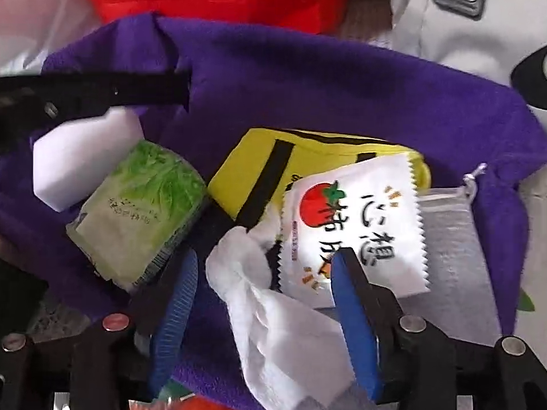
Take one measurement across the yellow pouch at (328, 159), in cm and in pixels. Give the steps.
Real size ~ 10.3 cm
Edges: (207, 186), (399, 145)
Apparent size = sqrt((399 - 207)**2 + (186 - 145)**2) = 196 px
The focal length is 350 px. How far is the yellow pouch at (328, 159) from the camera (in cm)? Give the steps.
Distance from the camera = focal length * real size / apparent size = 350 * 10.3 / 196 = 18.4 cm
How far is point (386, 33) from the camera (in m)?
0.270
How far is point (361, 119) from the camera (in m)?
0.217
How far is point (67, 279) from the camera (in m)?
0.159
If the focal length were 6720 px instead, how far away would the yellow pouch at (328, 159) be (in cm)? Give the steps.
Distance from the camera = focal length * real size / apparent size = 6720 * 10.3 / 196 = 353.1 cm
